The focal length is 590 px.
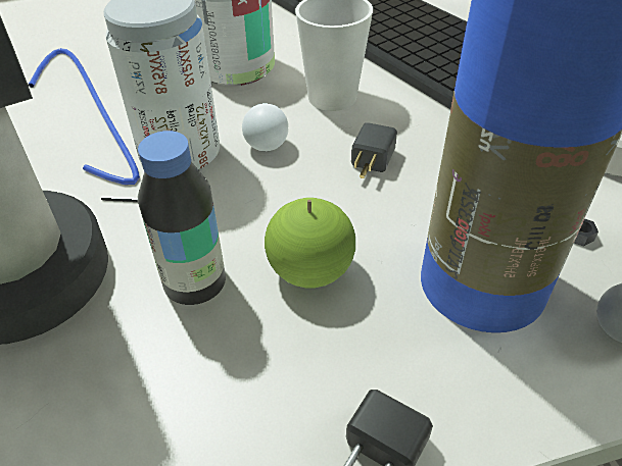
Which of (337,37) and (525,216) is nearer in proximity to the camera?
(525,216)

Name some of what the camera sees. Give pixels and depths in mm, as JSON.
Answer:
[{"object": "ball", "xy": [265, 126], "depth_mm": 517}, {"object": "cup", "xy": [333, 47], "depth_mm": 534}, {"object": "plug", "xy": [373, 148], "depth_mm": 509}]

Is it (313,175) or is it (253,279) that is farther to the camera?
(313,175)

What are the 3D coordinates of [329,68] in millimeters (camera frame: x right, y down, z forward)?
(17, -153, 553)

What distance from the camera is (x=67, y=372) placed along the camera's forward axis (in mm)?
384

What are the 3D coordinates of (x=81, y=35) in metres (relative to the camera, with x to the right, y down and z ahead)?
(-0.285, -0.246, 0.719)

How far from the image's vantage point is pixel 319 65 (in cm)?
55.3

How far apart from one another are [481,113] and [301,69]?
1.240ft

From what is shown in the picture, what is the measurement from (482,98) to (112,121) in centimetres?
40.7

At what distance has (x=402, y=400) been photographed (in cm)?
37.0

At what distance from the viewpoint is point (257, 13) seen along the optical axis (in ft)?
1.90

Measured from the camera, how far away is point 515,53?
0.27 meters

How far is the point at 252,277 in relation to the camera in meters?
0.44

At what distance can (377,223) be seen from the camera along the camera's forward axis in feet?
1.57

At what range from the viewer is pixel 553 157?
11.78 inches

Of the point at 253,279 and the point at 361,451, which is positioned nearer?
the point at 361,451

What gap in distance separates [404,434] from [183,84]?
0.997 feet

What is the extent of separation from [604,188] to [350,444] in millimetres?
316
